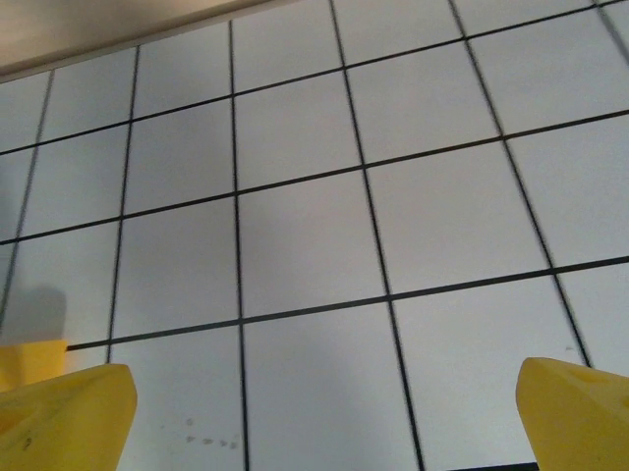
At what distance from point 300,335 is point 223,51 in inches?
10.88

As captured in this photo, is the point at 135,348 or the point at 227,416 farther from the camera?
the point at 135,348

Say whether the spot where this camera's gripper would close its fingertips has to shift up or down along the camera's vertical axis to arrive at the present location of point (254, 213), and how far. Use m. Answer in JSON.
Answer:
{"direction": "up", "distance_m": 0.054}

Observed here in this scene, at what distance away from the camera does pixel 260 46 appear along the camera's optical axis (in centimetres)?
35.7

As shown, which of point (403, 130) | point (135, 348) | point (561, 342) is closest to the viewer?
point (561, 342)

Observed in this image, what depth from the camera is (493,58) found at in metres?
0.301

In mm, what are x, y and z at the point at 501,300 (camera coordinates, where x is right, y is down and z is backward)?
(113, 37, -234)

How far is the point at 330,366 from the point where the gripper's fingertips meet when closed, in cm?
15.3

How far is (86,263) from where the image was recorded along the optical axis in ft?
1.002

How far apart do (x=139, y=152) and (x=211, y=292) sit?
15.4cm

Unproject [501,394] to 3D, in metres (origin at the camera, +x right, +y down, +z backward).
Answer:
(0.105, 0.087, -0.215)

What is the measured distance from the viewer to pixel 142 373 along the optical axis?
262 millimetres

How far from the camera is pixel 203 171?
1.037 ft

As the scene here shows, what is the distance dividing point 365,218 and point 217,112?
0.166 meters

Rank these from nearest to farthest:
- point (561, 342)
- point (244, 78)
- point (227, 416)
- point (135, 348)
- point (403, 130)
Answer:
point (561, 342) < point (227, 416) < point (135, 348) < point (403, 130) < point (244, 78)

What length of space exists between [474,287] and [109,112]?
35.3cm

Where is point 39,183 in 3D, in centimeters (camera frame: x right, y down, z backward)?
(-24.9, -5.2, -34.9)

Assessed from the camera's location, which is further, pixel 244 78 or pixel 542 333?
pixel 244 78

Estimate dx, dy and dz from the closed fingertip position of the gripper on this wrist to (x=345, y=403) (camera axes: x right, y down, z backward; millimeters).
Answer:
(17, 63, -137)

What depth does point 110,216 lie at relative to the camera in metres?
0.318

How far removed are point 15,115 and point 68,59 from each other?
8.0cm

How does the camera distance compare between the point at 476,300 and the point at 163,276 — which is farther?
the point at 163,276

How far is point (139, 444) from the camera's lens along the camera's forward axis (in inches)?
9.63

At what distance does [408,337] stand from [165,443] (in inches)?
6.53

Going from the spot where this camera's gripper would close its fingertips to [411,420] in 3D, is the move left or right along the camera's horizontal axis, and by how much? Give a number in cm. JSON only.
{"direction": "right", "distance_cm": 5.3}

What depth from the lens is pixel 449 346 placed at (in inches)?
9.06

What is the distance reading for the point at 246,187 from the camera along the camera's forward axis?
301mm
